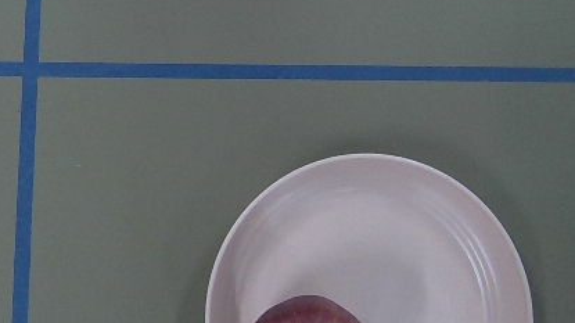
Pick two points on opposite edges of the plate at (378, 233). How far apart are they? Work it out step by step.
Actual span ≈ 20.1 cm
Opposite edges: (205, 321), (532, 321)
Span in pixels = 532 - 205 = 327 px
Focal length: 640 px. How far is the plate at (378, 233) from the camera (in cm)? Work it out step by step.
Distance = focal length × actual span / span in pixels = 640 × 20.1 / 327 = 39.3 cm
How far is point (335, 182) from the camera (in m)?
0.41
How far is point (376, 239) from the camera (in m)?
0.42
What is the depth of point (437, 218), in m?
0.41
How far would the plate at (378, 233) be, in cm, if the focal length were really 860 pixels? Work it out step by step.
Distance = focal length × actual span / span in pixels = 860 × 20.1 / 327 = 52.9 cm
